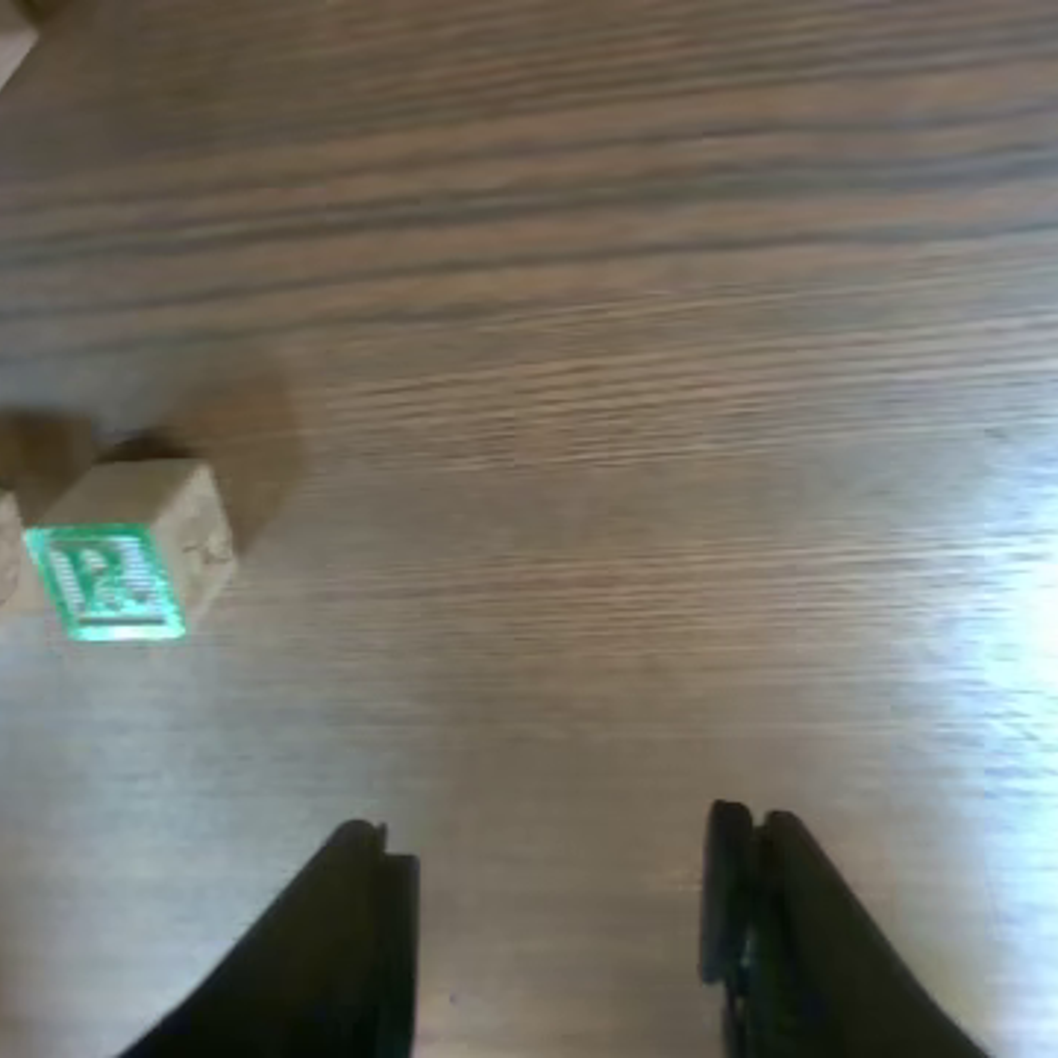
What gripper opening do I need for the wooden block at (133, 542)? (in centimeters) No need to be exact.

Just about 4 cm.

